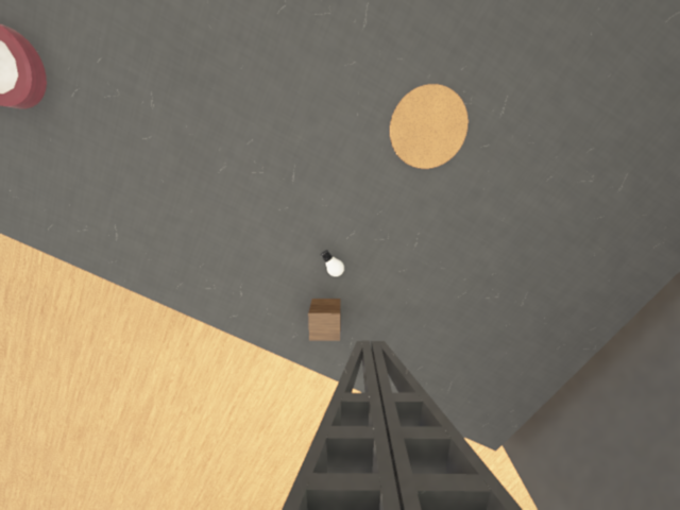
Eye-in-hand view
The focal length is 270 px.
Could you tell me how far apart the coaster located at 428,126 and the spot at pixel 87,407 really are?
about 240.4 centimetres
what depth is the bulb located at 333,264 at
about 38.9 centimetres
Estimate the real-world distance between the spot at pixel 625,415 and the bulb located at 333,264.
about 51.1 centimetres
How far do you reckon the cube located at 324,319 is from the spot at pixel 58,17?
about 48.8 centimetres
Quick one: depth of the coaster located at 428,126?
about 34.4 centimetres
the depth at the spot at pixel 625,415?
about 42.1 centimetres
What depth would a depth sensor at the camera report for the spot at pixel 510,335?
about 44.4 centimetres
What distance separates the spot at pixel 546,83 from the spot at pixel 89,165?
about 60.2 centimetres
